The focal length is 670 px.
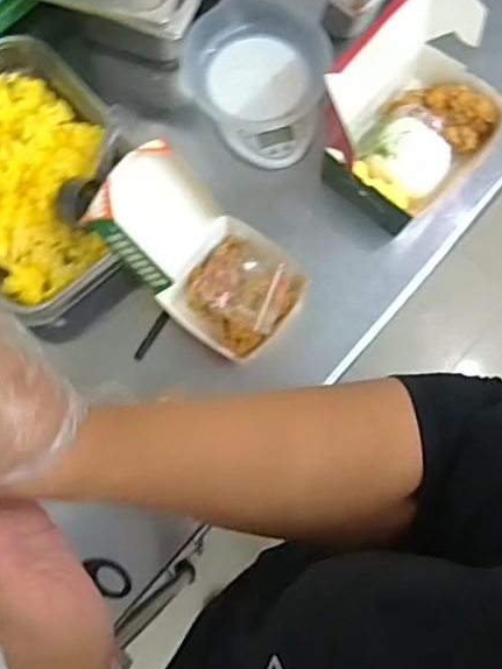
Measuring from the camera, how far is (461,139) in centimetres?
70.6

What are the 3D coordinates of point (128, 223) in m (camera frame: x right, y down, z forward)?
(-0.108, -0.099, 0.580)

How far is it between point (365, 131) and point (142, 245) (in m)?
0.30

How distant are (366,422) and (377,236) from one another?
39.5 centimetres

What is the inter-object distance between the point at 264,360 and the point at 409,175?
0.25 m

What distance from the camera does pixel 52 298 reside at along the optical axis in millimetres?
669

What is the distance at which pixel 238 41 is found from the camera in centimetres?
72.0

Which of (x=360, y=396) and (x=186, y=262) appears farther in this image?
(x=186, y=262)

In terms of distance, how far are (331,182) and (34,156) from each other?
320 millimetres

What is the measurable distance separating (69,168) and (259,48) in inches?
9.92

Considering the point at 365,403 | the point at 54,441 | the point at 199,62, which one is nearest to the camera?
the point at 54,441

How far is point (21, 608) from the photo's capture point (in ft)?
1.01

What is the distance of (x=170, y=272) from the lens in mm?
622

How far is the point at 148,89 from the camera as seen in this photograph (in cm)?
78.5

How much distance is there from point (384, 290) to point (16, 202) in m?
0.40

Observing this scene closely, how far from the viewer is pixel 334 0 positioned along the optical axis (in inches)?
27.17

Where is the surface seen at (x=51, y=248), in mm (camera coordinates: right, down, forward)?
(-208, -91, 691)

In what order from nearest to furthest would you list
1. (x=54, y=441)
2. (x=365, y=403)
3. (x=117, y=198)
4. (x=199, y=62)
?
(x=54, y=441), (x=365, y=403), (x=117, y=198), (x=199, y=62)

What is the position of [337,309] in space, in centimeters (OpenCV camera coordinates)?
(9.2, -2.9, 71.9)

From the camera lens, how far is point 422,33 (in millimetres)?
689

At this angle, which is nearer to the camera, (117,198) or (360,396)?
(360,396)

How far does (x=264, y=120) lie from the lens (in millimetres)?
721

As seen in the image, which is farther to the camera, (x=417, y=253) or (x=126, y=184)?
(x=417, y=253)
